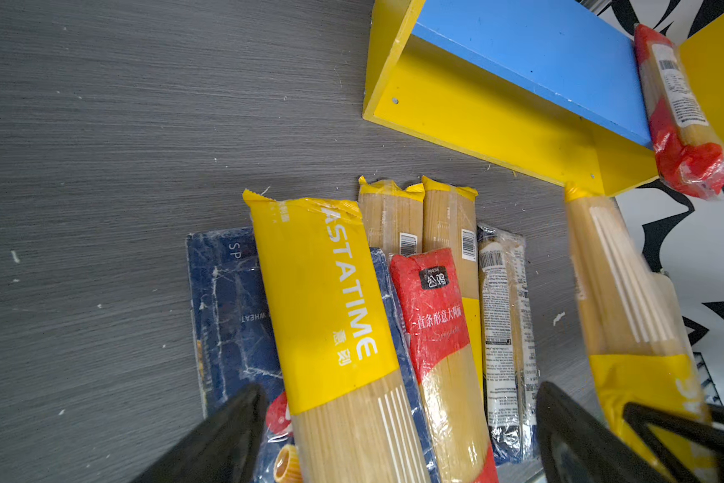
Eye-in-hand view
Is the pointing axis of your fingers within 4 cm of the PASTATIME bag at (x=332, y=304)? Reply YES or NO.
NO.

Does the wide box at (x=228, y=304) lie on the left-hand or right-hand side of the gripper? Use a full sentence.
With respect to the fingers, the wide box at (x=228, y=304) is located on the left.

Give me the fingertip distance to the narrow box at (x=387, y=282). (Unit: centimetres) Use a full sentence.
Right now, the narrow box at (x=387, y=282) is 16.6 cm from the gripper tips.

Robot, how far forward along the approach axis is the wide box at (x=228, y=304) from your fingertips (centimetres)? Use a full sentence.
The fingertips would draw even with the wide box at (x=228, y=304) after a forward move of 9.2 cm.

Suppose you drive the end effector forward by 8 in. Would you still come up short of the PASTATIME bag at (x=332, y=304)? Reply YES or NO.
NO.

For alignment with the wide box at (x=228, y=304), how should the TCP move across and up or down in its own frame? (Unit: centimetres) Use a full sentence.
It's 11.3 cm left and 3.5 cm down in the gripper's frame.

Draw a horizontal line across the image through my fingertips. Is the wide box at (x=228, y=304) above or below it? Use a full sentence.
In the image, the wide box at (x=228, y=304) is above the fingertips.

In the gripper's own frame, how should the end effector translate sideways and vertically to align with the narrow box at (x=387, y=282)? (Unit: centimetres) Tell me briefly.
Move 0.6 cm left and 6.1 cm down.

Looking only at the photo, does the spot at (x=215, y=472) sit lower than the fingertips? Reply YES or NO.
YES.

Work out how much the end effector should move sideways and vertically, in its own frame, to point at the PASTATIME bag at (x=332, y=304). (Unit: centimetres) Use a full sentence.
It's 4.4 cm left and 4.2 cm down in the gripper's frame.

